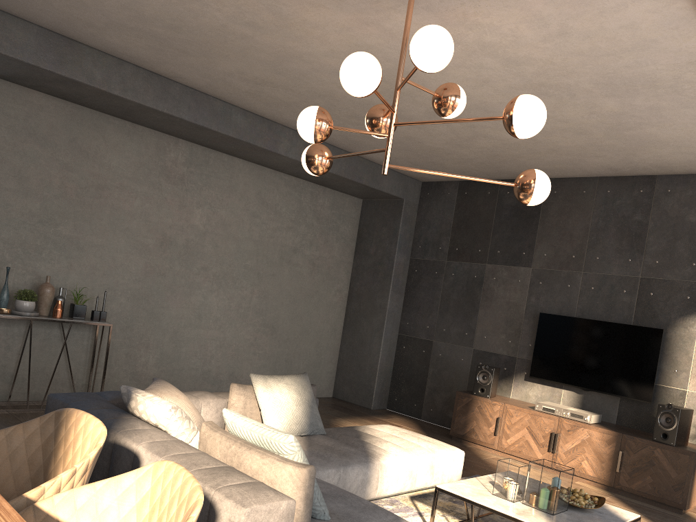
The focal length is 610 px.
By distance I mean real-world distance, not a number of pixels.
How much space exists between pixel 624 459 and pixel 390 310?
134 inches

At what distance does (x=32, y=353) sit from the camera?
5469 millimetres

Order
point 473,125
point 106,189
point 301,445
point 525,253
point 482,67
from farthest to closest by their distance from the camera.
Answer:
1. point 525,253
2. point 106,189
3. point 473,125
4. point 482,67
5. point 301,445

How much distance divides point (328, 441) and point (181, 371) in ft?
9.77

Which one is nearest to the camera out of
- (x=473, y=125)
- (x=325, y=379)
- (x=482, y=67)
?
(x=482, y=67)

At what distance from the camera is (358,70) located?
2.70m

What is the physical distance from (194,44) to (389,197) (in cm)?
381

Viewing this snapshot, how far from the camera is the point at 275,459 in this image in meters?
2.48

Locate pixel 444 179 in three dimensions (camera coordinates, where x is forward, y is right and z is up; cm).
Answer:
(780, 122, 102)

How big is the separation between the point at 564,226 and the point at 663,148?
5.04 ft

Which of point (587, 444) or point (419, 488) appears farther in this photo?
point (587, 444)

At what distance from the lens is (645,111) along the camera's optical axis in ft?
14.8

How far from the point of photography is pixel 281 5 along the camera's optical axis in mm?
3786

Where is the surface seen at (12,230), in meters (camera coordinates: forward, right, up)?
(5.32, -2.92, 0.26)

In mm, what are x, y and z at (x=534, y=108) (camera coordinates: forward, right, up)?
(2703, 807, 655)

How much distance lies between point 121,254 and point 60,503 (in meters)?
4.60

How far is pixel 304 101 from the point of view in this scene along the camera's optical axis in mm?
5538

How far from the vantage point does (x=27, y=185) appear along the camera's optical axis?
5.39 metres

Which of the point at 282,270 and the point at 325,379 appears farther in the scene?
the point at 325,379

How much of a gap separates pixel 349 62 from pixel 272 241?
4.77 m

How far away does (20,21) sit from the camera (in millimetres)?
4636

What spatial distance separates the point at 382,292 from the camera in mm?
7925

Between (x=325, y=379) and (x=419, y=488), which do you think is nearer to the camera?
(x=419, y=488)
